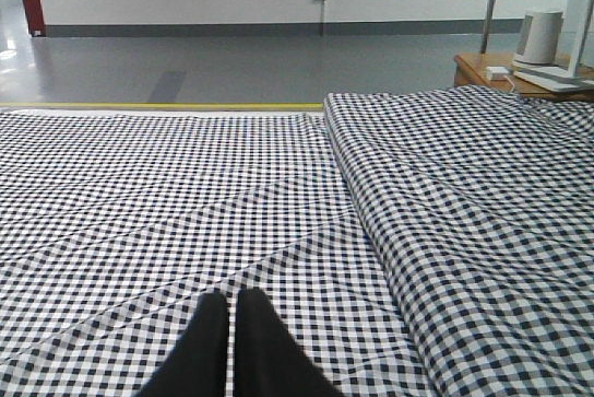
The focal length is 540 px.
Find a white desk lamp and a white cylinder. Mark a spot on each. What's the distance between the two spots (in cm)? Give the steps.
White desk lamp: at (554, 79), depth ≈ 169.9 cm
White cylinder: at (542, 25), depth ≈ 179.2 cm
Gap in the image plane ≈ 19.7 cm
Depth gap = 179.2 - 169.9 = 9.3 cm
Distance = sqrt(gap in the image plane^2 + depth gap^2) = sqrt(19.7^2 + 9.3^2) = 21.8 cm
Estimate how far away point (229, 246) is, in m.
0.946
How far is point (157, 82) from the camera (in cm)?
365.5
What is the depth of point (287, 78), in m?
3.662
